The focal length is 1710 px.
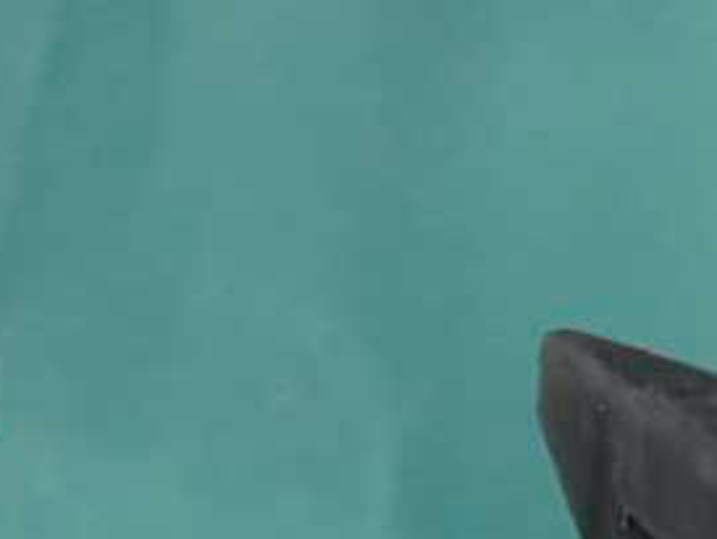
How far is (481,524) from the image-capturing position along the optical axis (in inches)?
10.11

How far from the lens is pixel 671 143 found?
28.1cm

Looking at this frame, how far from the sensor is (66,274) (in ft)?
0.845

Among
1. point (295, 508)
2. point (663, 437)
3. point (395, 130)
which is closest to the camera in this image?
point (663, 437)

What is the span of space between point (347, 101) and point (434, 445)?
0.187 feet

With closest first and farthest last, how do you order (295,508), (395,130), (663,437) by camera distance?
(663,437)
(295,508)
(395,130)

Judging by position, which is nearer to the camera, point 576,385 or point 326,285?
point 576,385

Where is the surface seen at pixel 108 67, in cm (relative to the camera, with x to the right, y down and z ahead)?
(-3.9, -3.2, 26.9)

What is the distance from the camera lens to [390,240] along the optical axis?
0.268m

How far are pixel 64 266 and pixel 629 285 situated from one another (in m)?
0.089

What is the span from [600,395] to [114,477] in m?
0.126

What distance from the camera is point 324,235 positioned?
26.6 centimetres

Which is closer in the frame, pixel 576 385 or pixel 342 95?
pixel 576 385

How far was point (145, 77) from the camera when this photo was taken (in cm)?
26.9

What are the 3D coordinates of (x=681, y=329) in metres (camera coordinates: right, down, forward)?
(0.051, 0.010, 0.271)

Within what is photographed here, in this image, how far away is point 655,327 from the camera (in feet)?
0.889

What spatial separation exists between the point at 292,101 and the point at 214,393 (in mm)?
49

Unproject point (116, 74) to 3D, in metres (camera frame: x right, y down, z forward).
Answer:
(-0.038, -0.031, 0.269)

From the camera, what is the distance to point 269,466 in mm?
254

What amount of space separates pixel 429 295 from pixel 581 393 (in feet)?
0.405

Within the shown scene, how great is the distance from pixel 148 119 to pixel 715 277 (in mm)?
93

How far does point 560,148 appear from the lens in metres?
0.277

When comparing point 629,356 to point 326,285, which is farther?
point 326,285
